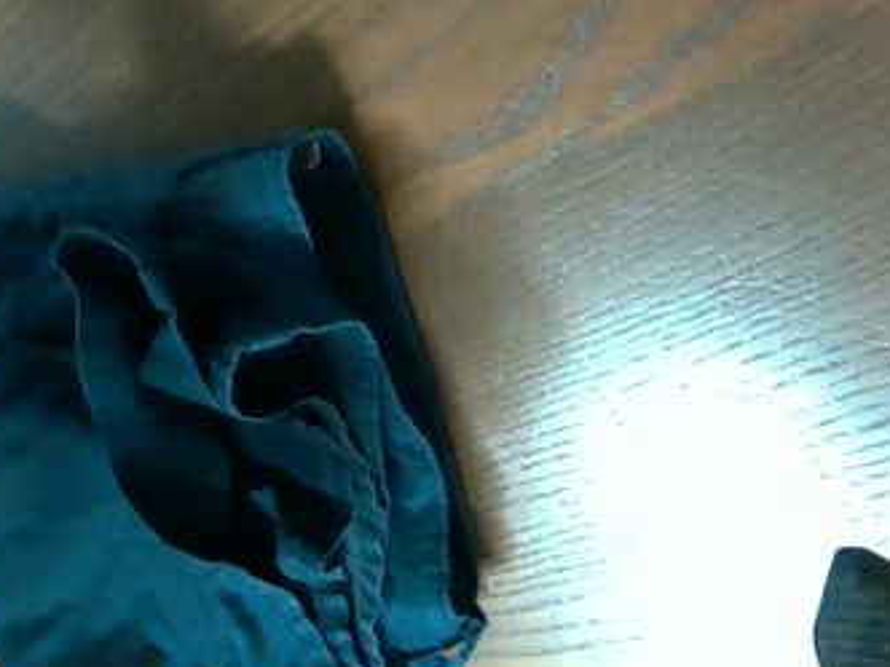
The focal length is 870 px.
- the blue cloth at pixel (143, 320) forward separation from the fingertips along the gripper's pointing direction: 17.7 centimeters
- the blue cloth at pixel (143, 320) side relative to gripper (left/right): left
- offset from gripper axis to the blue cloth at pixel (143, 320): left 7.7 centimeters, then down 4.8 centimeters
